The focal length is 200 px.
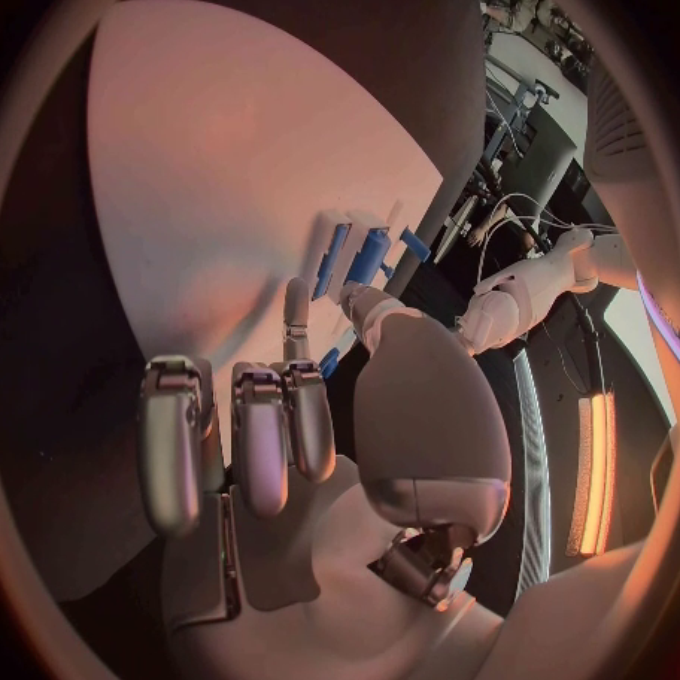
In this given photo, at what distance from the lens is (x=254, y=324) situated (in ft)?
0.421

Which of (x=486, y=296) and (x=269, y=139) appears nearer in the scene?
(x=269, y=139)

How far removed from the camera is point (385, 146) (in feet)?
0.379

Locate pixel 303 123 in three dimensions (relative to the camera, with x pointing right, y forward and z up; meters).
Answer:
(-0.015, 0.067, 0.075)

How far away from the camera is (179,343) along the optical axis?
8.3 centimetres

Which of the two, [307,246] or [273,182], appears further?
[307,246]

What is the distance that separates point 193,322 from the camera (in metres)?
0.084

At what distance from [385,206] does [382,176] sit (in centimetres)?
3.8

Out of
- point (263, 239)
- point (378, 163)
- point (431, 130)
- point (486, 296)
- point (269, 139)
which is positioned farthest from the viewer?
point (486, 296)

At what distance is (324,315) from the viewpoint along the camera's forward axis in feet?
0.733

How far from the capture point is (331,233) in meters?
0.116

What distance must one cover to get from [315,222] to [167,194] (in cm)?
8.4

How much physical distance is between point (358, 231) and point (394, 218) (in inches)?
3.38

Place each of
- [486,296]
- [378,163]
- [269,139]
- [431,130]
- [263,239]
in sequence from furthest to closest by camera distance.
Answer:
1. [486,296]
2. [431,130]
3. [378,163]
4. [263,239]
5. [269,139]

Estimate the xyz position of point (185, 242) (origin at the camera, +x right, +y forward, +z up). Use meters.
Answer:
(-0.059, 0.060, 0.030)

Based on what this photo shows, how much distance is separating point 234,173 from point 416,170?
0.188 meters

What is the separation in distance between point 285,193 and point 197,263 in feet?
0.159

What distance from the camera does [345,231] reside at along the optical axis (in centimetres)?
12.2

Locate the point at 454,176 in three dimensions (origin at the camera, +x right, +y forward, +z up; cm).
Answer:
(24.1, 33.0, 27.2)

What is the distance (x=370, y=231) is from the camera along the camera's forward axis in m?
0.138

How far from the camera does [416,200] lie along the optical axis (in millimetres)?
225

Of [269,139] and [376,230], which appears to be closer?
[269,139]

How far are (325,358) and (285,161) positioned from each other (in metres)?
0.285
